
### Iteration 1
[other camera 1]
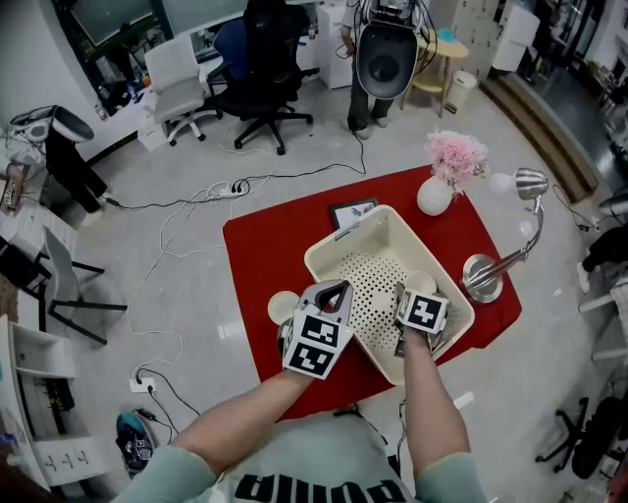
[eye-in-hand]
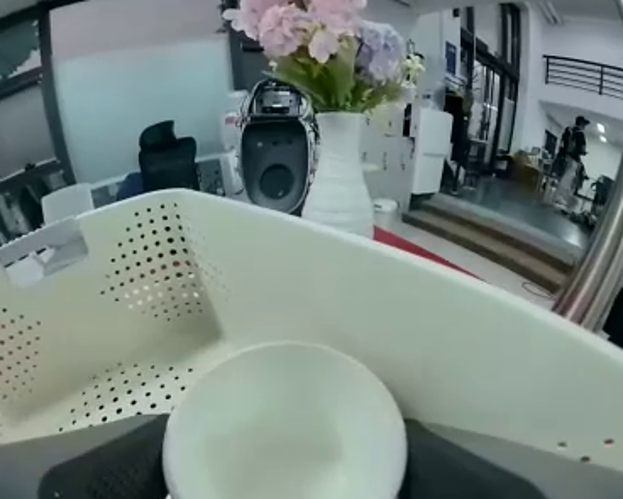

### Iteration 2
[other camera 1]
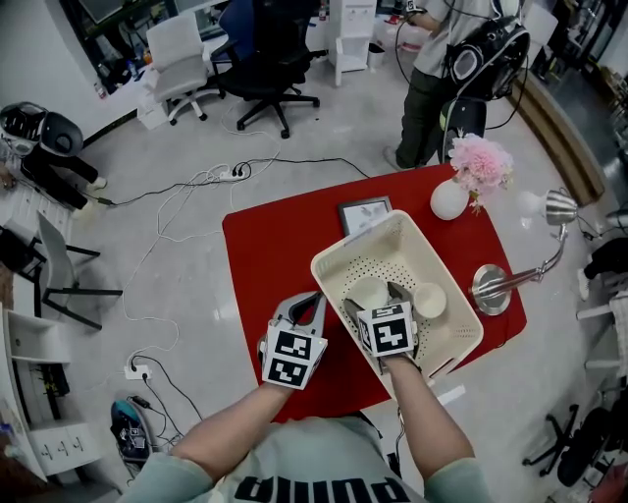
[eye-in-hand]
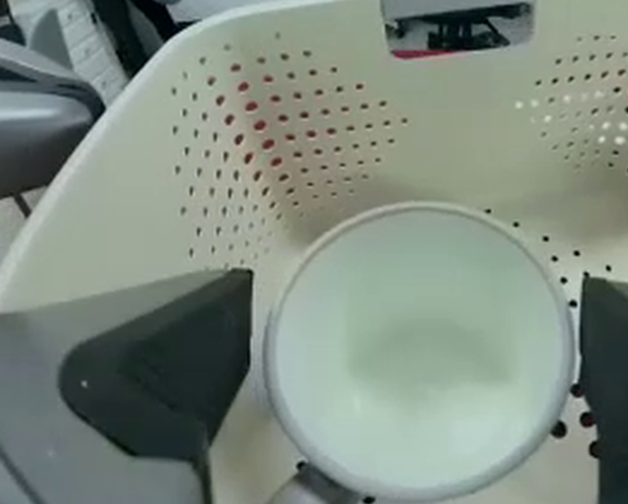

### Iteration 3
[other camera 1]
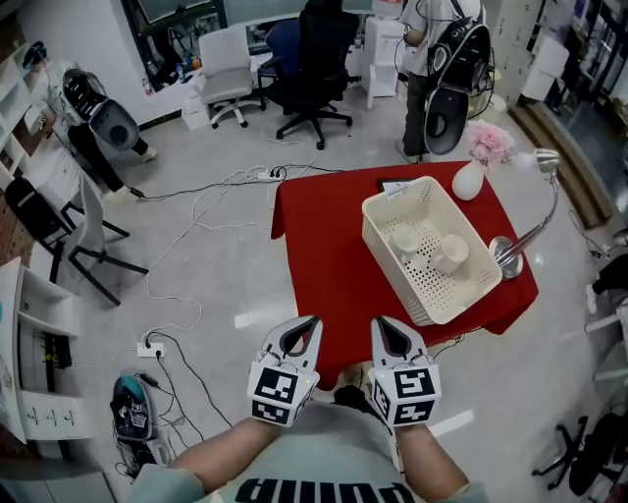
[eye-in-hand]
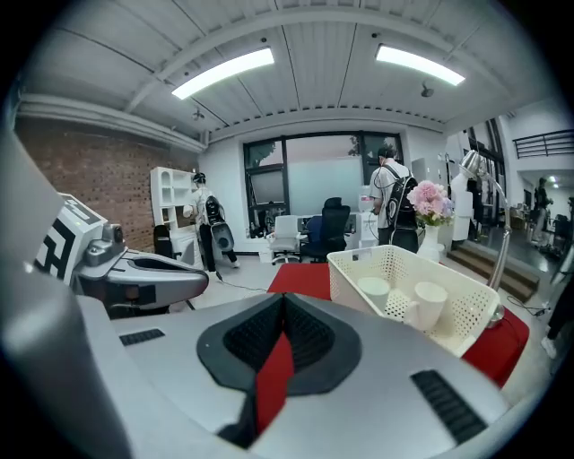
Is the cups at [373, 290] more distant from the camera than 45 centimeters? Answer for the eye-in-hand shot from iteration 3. no
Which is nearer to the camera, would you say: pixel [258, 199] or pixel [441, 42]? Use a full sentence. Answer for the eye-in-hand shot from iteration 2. Out of pixel [258, 199] and pixel [441, 42], closest to the camera is pixel [258, 199].
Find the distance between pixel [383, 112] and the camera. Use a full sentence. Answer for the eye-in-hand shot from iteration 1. Along the camera's viewing axis, pixel [383, 112] is 243.9 centimeters out.
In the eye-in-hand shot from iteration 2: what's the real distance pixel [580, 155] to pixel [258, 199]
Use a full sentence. Taking depth into account, pixel [580, 155] and pixel [258, 199] are 19.0 centimeters apart.
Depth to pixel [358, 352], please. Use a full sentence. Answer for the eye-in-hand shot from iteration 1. The distance from the camera to pixel [358, 352] comes out to 11.9 centimeters.
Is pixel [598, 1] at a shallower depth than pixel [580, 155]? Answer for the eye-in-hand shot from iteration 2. yes
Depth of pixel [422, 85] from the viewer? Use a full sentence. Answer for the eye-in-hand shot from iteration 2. Along the camera's viewing axis, pixel [422, 85] is 15.3 centimeters out.
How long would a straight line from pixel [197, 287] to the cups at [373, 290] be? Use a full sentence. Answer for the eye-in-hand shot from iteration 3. The vector from pixel [197, 287] to the cups at [373, 290] has a length of 33.0 centimeters.
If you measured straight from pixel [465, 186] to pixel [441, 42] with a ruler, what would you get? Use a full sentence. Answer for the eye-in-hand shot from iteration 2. The actual distance between pixel [465, 186] and pixel [441, 42] is close to 183.7 centimeters.
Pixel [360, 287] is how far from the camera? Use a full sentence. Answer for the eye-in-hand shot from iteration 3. The image puts pixel [360, 287] at a depth of 28.6 centimeters.
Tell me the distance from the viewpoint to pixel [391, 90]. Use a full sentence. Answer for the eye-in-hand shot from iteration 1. From the lens, pixel [391, 90] is about 25.8 centimeters away.
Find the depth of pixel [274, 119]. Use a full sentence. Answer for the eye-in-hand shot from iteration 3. Along the camera's viewing axis, pixel [274, 119] is 227.4 centimeters out.
